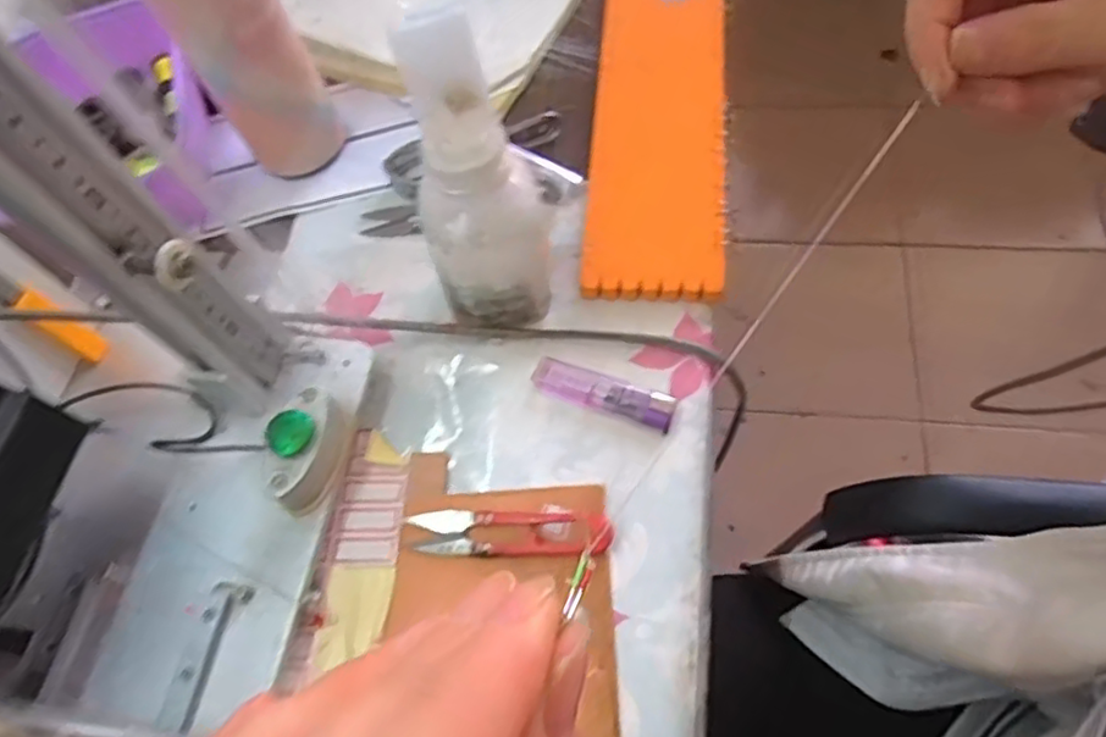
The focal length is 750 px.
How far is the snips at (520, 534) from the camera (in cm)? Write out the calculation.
Edge pixels: (406, 530), (612, 530)
Actual size ≈ 10.1 cm
Apparent size = 612 − 406 = 206 px
Depth = focal length × actual size ÷ apparent size = 750 × 10.1 ÷ 206 = 36.8 cm
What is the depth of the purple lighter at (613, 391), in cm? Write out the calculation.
Edge pixels: (534, 371), (674, 419)
Actual size ≈ 7.8 cm
Apparent size = √((674 − 534)² + (419 − 371)²) = 148 px
Depth = focal length × actual size ÷ apparent size = 750 × 7.8 ÷ 148 = 39.5 cm
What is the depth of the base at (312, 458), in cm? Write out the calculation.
Edge pixels: (307, 388), (307, 511)
Actual size ≈ 6.0 cm
Apparent size = 511 − 388 = 123 px
Depth = focal length × actual size ÷ apparent size = 750 × 6.0 ÷ 123 = 36.6 cm
